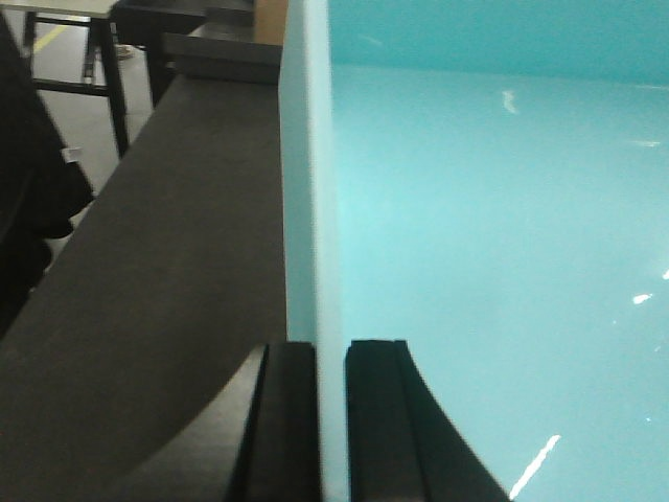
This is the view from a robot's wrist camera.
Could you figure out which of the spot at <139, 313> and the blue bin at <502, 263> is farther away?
My answer is the spot at <139, 313>.
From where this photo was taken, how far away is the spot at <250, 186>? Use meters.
0.781 m from the camera.
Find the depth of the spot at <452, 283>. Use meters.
Maybe 0.206 m.
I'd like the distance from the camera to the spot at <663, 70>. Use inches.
It's 9.5 in away.
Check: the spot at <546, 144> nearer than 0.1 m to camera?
No.
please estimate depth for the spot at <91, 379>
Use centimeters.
Roughly 48.9 cm.
